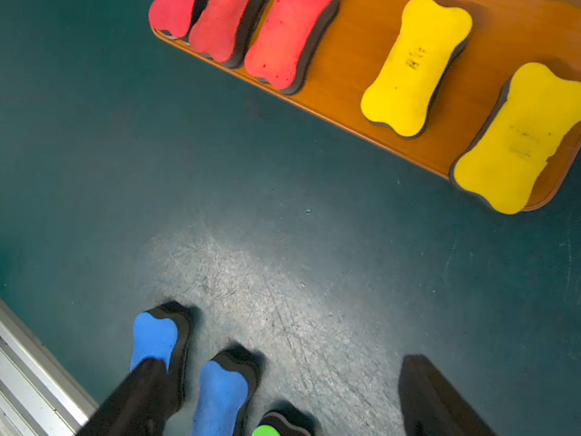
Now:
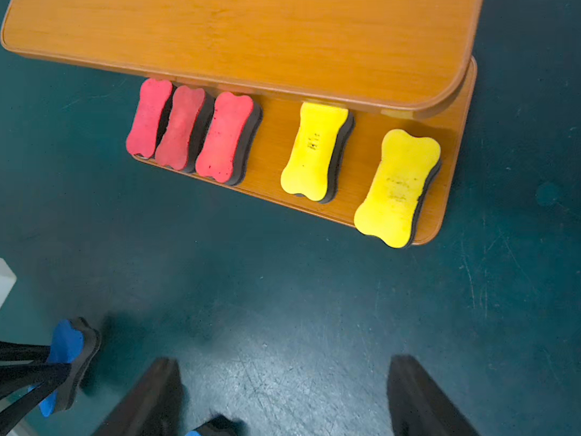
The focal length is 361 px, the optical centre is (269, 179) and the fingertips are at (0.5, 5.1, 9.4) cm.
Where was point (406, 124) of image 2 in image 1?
[547, 59]
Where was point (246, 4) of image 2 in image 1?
out of view
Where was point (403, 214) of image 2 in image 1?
[523, 174]
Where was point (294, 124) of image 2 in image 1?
[387, 30]
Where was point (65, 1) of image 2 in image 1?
out of view
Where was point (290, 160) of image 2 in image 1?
[379, 77]
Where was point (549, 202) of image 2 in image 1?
out of view
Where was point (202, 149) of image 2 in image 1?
[255, 41]
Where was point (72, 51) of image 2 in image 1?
out of view
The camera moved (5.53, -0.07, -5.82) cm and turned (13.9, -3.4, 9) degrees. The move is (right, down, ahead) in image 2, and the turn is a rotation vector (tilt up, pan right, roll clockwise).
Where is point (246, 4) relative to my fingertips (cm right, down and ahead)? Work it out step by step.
Same point in image 1: out of view, so can't triangulate
Depth: about 17.1 cm
Right of the camera: about -1.1 cm
Down from the camera: about -7.7 cm
From the fingertips = (right, down, depth) - fingertips = (-1.1, -7.7, 17.1) - (0.5, 5.1, 9.4) = (-1.6, -12.8, 7.7) cm
Between the fingers? no
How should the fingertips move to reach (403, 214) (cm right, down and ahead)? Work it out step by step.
Same point in image 1: (523, 174)
Lens distortion: small
With the camera's turn undone = (523, 174) rotated by (-13.9, 3.4, -9) degrees = (563, 220)
Disparity in x = 563 - 403 = 160 px
Pixels from centre = 563 - 269 = 294 px
Depth = (focal length * move right - pixels from centre * move ahead) / disparity = (361 * 5.53 - 294 * (-5.82)) / 160 = (1996.33 - (-1711.08)) / 160 = 3707.41 / 160 = 23.2 cm
Right of the camera = (x - centre x) * depth / focal length = (403 - 269) * 23.2 / 361 = 8.6 cm
Down from the camera = (y - centre y) * depth / focal length = (214 - 179) * 23.2 / 361 = 2.2 cm
From the fingertips = (right, down, depth) - fingertips = (8.6, 2.2, 23.2) - (0.5, 5.1, 9.4) = (8.1, -2.9, 13.8) cm
Between the fingers? no
